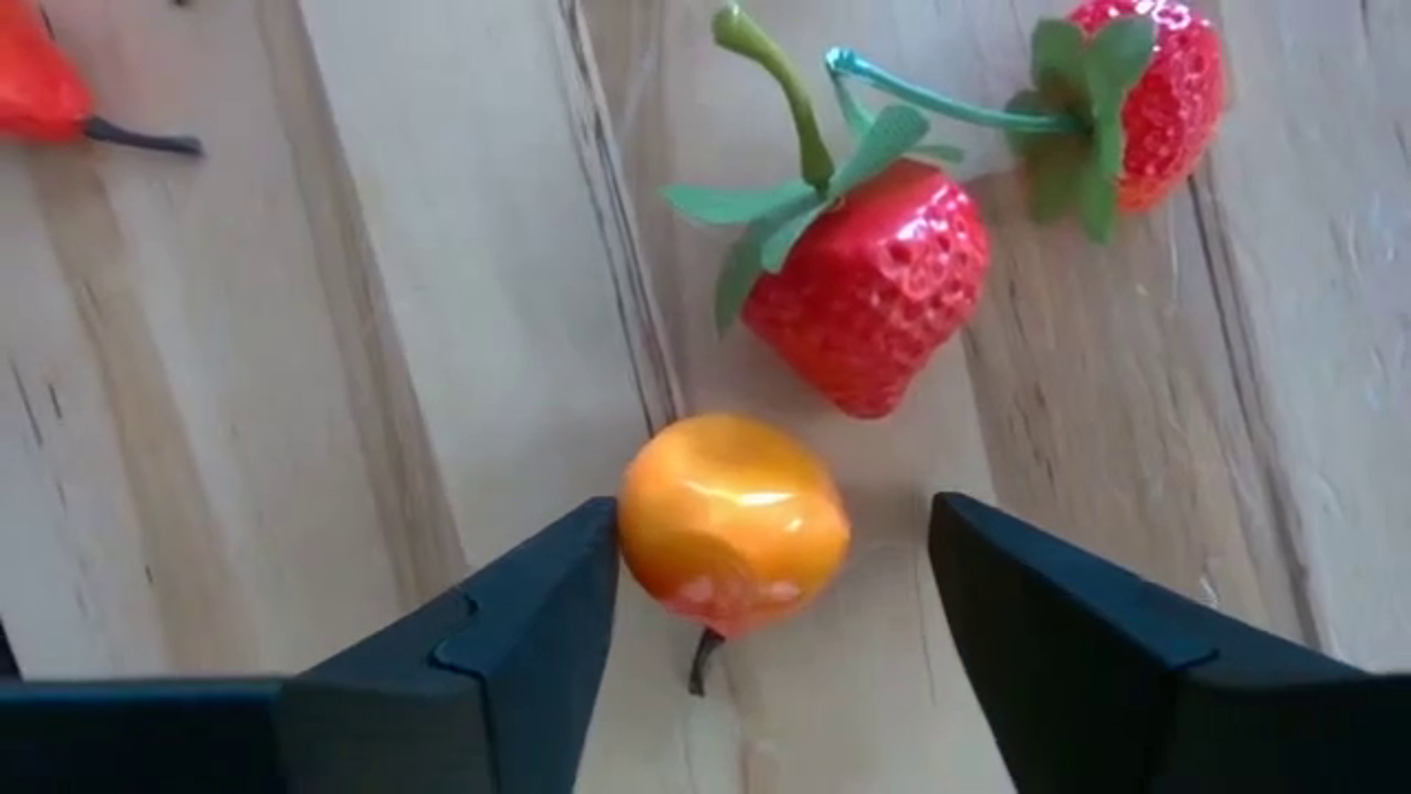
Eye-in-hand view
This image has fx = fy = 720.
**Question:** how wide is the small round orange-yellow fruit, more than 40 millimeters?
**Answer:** No.

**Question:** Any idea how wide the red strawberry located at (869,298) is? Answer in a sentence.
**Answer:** I'd put it at 29 millimeters.

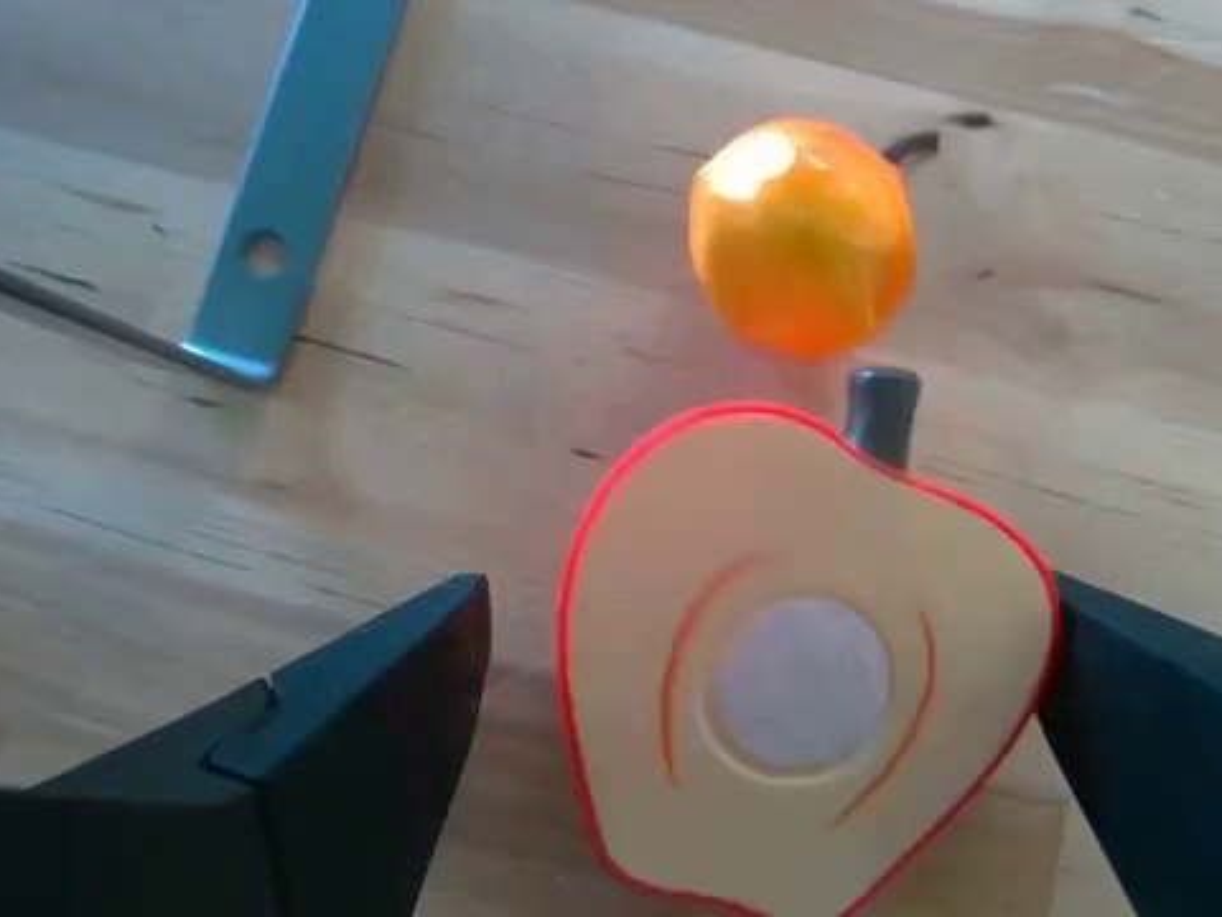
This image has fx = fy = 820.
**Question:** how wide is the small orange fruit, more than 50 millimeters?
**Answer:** No.

